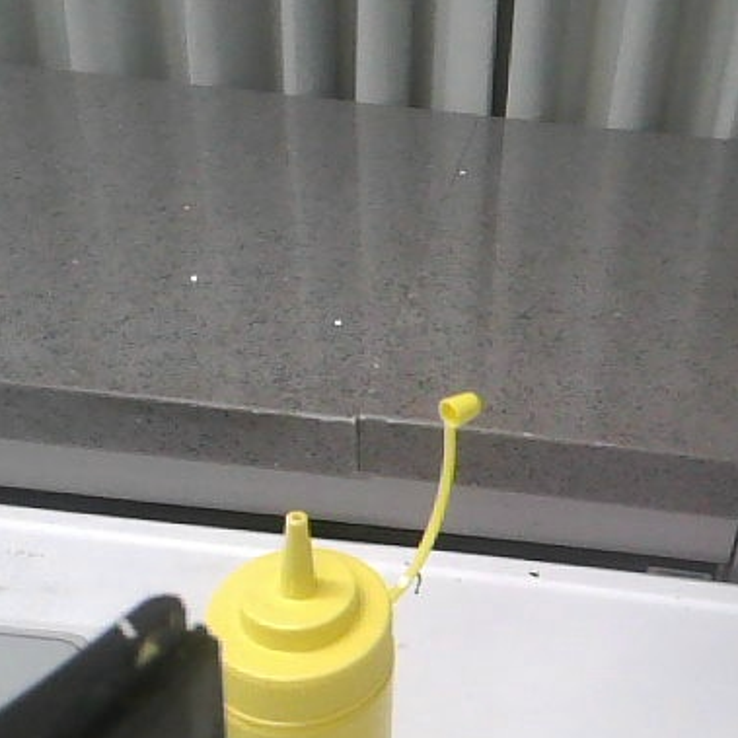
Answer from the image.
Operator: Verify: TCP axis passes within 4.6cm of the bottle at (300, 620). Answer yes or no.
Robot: No
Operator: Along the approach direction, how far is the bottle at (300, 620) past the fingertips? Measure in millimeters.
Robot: 151
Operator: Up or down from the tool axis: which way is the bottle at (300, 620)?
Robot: down
